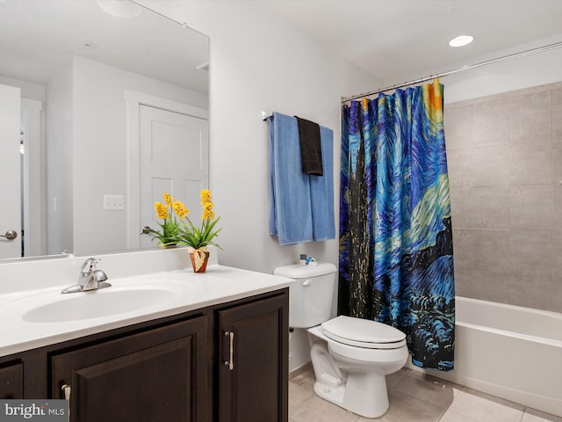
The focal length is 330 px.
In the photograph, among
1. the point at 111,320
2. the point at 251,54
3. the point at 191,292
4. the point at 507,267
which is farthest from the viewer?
the point at 507,267

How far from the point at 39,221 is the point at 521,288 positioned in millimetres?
3047

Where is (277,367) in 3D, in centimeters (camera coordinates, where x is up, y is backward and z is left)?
(-63, -133, 2)

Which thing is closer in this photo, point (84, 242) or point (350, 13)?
point (84, 242)

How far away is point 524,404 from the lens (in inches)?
75.0

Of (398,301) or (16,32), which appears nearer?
(16,32)

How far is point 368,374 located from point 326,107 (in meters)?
1.79

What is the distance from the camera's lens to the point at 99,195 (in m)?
1.38

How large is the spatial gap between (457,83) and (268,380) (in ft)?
8.95

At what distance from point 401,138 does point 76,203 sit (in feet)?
6.34

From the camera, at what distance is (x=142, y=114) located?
4.99ft

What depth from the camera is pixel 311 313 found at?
79.4 inches

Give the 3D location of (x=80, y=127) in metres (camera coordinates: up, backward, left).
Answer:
(0.34, -1.34, 0.81)

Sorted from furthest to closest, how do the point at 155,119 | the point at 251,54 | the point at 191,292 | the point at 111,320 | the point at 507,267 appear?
the point at 507,267 → the point at 251,54 → the point at 155,119 → the point at 191,292 → the point at 111,320

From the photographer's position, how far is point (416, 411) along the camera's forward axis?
1876 millimetres

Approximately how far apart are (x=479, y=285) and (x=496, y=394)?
90cm

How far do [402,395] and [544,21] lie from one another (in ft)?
8.40

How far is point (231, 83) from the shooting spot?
1.83m

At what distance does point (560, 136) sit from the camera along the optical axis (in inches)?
91.7

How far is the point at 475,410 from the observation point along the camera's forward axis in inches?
73.8

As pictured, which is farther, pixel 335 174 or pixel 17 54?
pixel 335 174

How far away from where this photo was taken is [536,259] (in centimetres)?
243

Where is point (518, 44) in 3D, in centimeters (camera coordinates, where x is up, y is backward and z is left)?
(124, -246, -177)
